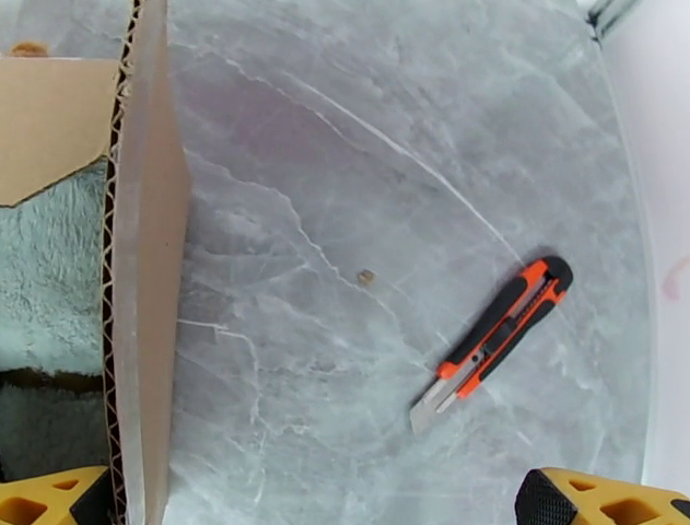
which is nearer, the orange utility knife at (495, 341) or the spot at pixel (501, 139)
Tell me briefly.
The orange utility knife at (495, 341) is nearer.
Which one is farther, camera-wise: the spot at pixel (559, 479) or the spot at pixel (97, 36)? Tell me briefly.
It's the spot at pixel (97, 36).
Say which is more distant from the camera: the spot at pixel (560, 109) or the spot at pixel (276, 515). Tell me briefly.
My answer is the spot at pixel (560, 109).
